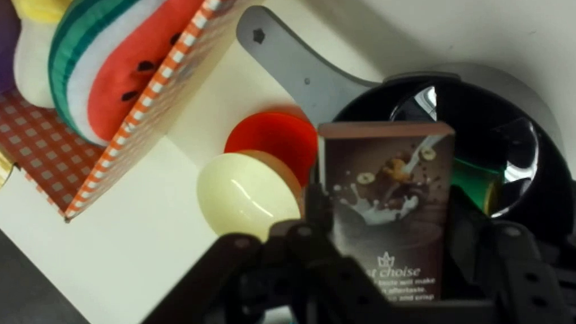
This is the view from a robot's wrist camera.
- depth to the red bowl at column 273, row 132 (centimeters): 28.6
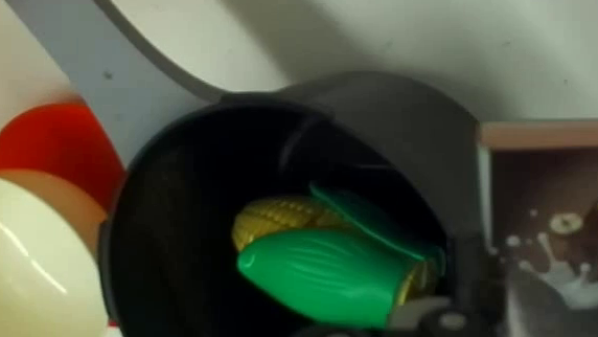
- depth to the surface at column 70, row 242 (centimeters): 29.2
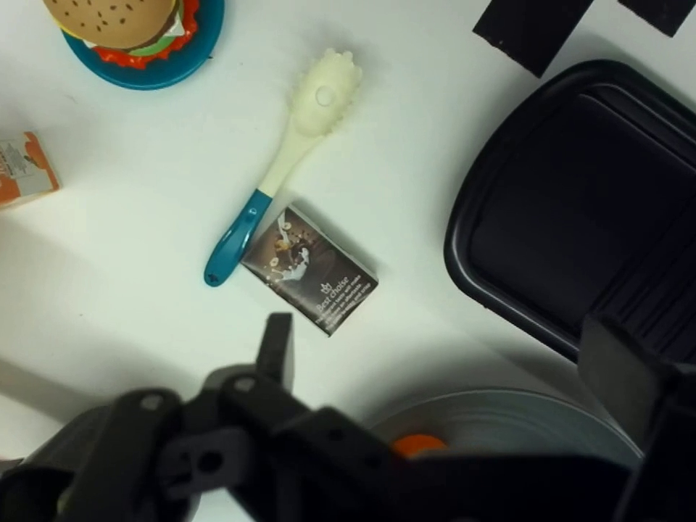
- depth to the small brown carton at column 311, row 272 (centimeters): 32.7
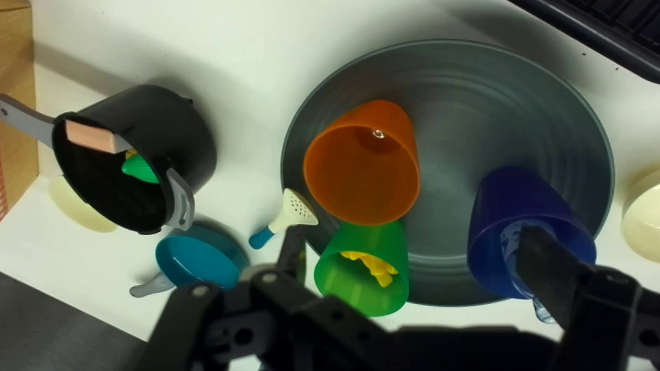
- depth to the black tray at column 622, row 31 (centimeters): 23.2
